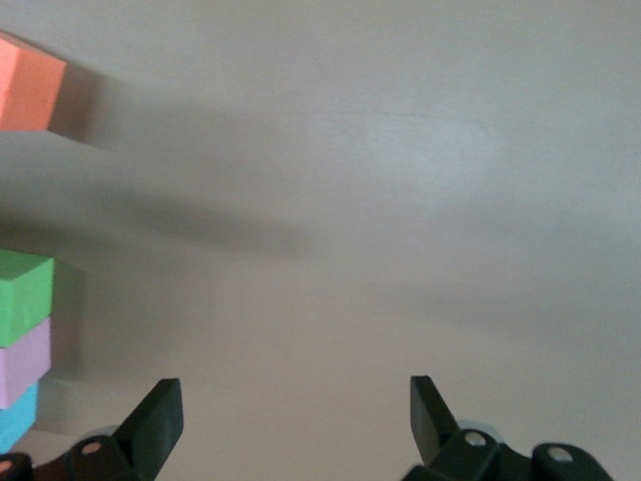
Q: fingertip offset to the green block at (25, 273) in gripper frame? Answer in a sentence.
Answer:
For the jaws to reach the green block at (25, 273), they need to travel 236 mm to the left, 16 mm up and 162 mm forward.
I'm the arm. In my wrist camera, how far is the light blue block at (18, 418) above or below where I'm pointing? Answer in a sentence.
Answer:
Looking through the wrist camera, the vertical separation between the gripper's forward line and the light blue block at (18, 418) is 132 mm down.
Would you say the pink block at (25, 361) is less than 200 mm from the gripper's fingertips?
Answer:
No
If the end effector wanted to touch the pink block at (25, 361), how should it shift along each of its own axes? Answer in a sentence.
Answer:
You'd move 255 mm to the left, 68 mm down and 177 mm forward.
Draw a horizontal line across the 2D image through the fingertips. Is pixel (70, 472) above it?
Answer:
No.
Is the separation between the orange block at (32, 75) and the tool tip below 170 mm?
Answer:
No
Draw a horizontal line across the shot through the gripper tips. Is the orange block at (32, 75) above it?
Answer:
Yes.
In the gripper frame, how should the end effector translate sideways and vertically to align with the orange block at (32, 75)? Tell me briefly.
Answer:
You'd move 200 mm to the left and 167 mm up.
